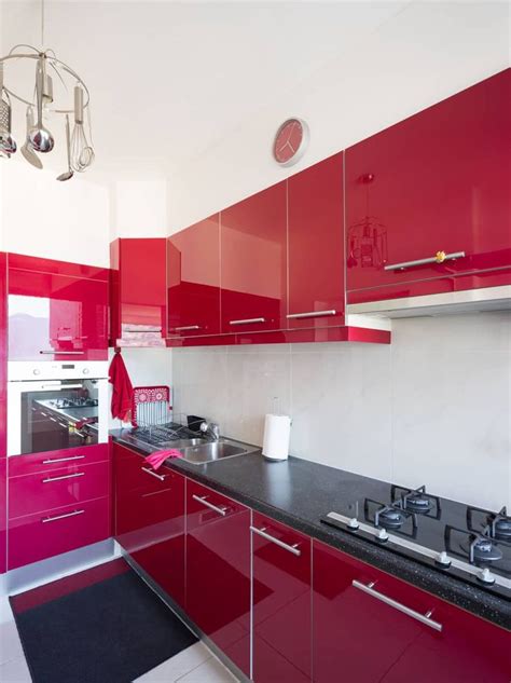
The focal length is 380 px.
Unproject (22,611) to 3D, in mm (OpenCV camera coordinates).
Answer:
(-1279, 1477, 2059)

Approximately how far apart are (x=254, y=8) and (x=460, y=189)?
3.20 ft

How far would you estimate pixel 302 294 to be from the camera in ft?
5.19

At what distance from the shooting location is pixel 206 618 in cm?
170

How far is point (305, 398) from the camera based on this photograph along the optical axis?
6.48 feet

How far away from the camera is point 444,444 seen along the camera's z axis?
1.42 m

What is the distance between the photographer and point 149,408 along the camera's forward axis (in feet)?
9.60

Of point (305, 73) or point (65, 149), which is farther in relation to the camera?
point (65, 149)

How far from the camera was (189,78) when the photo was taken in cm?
166

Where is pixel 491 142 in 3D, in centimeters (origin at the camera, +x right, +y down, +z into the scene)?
(66, -55, 105)

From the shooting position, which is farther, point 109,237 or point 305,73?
point 109,237

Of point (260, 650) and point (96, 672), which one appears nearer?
point (260, 650)

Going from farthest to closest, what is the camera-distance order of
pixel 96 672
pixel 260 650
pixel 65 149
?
pixel 65 149 → pixel 96 672 → pixel 260 650

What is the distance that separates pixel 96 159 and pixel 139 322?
1.04 m

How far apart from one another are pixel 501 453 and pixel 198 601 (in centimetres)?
145

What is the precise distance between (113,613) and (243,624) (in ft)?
3.23

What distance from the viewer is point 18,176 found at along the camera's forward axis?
7.60 ft

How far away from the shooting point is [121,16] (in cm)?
135

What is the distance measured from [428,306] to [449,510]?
719 mm

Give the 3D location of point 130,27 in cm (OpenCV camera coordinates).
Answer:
(-46, -116, 139)

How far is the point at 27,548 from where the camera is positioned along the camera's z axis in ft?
7.32

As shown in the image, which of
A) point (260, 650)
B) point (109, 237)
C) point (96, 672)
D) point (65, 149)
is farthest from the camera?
point (109, 237)

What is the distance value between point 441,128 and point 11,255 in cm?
231
